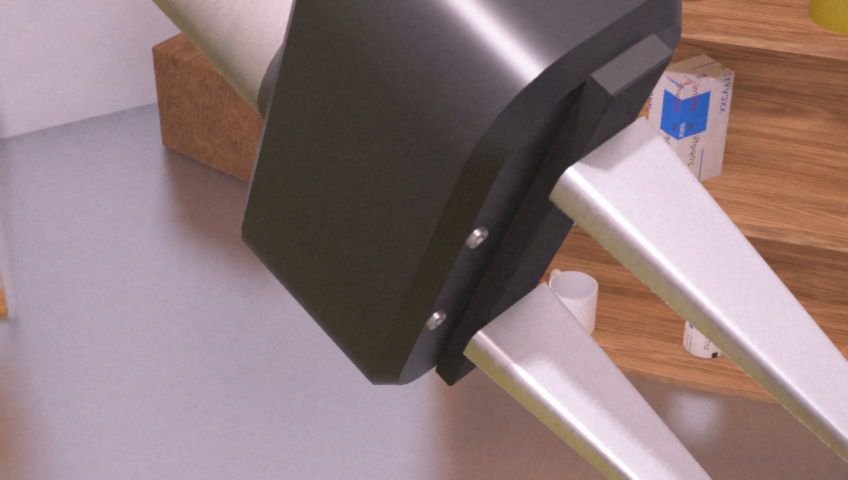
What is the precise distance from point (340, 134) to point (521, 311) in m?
0.069

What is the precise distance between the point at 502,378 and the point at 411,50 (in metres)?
0.095

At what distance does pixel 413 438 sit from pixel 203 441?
0.971 feet

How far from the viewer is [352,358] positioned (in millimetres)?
340

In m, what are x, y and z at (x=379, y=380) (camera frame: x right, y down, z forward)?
(-0.010, 0.032, 0.340)

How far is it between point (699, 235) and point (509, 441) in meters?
1.835

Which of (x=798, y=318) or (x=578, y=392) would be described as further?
(x=578, y=392)

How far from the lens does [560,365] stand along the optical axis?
331 mm

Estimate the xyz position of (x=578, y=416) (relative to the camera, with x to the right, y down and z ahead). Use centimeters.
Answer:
(3.4, 3.9, 32.5)

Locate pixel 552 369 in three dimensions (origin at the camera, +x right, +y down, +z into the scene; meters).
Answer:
(0.029, 0.029, 0.330)

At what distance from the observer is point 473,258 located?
0.303 metres

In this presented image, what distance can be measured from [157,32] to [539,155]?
2623 mm

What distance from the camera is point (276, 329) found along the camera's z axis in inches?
90.49

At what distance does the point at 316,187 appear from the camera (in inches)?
12.22

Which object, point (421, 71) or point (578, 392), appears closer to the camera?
point (421, 71)

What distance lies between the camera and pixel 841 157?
210.8 cm

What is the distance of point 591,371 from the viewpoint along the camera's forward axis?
13.05 inches

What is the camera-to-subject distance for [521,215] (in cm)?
29.9

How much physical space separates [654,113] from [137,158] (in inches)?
42.38

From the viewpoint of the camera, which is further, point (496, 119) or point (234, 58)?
point (234, 58)

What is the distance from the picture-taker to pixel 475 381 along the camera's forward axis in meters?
2.197

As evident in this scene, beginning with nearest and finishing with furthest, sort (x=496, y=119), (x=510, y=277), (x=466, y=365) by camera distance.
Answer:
(x=496, y=119) → (x=510, y=277) → (x=466, y=365)

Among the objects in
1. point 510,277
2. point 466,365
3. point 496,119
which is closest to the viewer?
point 496,119
